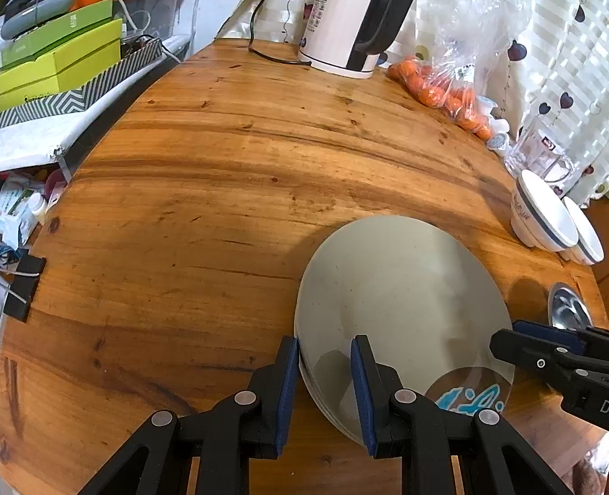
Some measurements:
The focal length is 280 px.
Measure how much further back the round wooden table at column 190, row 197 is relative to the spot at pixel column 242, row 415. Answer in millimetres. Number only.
128

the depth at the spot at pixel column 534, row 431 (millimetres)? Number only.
133

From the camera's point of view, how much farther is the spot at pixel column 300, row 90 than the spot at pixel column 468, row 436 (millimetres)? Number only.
278

